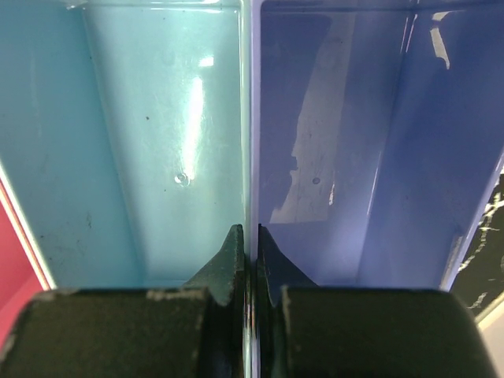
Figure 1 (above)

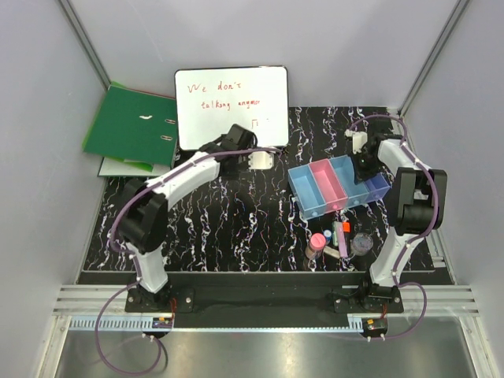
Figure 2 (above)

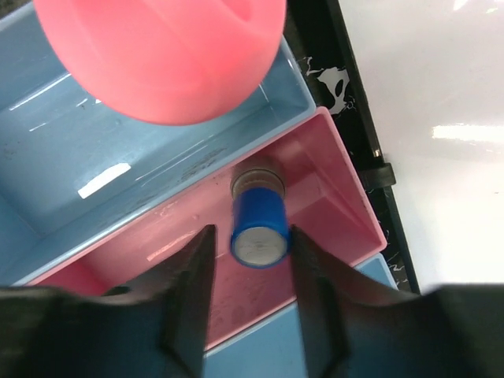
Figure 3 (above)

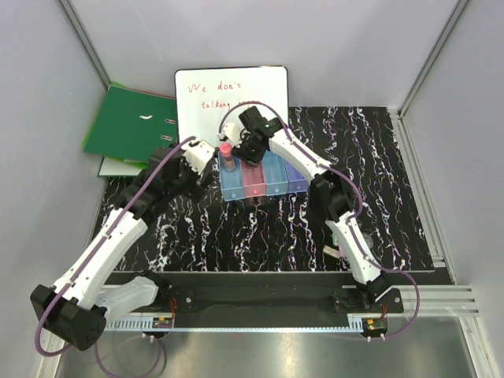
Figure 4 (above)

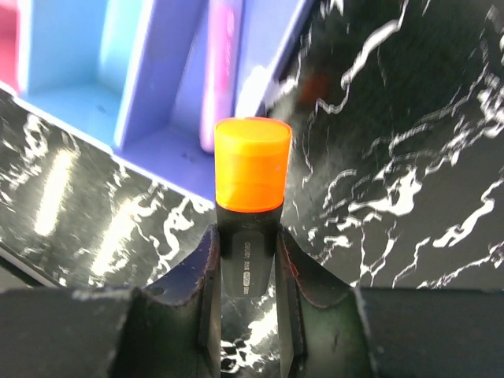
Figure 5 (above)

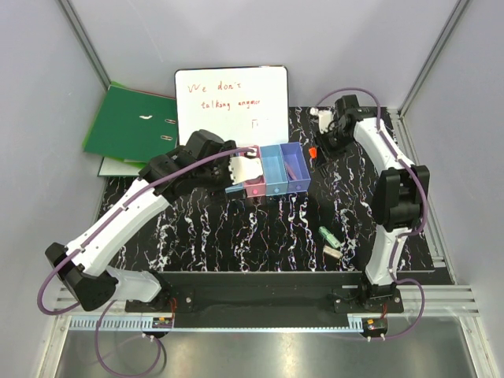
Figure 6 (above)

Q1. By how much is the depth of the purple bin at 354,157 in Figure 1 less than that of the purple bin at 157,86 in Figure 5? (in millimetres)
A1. 34 millimeters

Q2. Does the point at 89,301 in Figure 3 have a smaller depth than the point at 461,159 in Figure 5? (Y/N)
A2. Y

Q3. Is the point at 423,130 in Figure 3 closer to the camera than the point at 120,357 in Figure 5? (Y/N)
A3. N

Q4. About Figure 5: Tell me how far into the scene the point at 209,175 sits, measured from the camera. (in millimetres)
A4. Approximately 222 millimeters

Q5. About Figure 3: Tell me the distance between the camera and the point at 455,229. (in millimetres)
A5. Approximately 184 millimeters

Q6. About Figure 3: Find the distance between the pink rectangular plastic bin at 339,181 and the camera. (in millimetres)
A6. Approximately 150 millimeters

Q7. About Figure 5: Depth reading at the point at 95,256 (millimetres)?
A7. Approximately 358 millimeters

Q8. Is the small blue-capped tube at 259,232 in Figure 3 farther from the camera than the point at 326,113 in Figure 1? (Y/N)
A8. N

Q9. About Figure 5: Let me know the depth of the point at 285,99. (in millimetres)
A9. Approximately 234 millimeters

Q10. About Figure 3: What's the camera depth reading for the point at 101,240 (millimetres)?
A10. Approximately 117 millimeters

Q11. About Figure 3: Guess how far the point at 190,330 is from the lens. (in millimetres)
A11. Approximately 88 millimeters

